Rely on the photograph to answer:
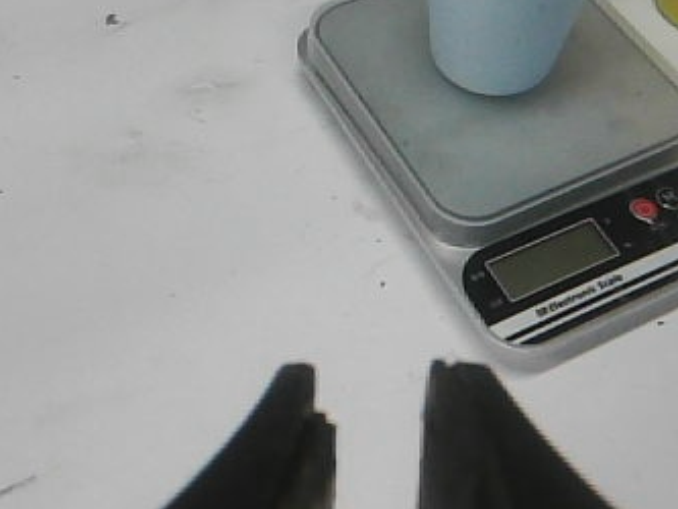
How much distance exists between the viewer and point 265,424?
0.351ft

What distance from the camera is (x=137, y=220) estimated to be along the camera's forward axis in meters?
0.44

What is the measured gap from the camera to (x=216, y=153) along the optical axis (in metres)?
0.47

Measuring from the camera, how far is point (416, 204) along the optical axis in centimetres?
41.5

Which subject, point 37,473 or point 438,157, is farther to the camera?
point 438,157

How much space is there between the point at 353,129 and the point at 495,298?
0.11m

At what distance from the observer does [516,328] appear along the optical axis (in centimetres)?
38.9

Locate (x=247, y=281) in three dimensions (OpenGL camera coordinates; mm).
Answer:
(-39, -11, -424)

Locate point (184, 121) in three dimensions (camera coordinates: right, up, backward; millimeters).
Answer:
(-73, 63, -476)

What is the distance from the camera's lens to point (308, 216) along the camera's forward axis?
1.457 ft

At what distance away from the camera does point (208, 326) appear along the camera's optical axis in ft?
1.35

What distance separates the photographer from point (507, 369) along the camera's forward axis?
0.40 meters

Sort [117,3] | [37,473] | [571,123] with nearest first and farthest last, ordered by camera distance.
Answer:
[37,473], [571,123], [117,3]

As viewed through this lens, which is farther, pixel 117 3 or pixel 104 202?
pixel 117 3

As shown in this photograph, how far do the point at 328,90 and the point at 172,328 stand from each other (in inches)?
5.19

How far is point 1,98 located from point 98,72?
47 mm

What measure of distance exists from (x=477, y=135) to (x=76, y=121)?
18.9cm

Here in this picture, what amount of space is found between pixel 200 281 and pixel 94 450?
0.267ft

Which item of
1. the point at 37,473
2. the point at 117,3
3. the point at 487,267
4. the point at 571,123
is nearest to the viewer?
the point at 37,473

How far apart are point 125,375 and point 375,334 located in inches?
3.94

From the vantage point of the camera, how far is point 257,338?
409mm

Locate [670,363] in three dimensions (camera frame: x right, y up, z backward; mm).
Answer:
(136, -44, -405)

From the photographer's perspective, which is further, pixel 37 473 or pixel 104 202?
pixel 104 202
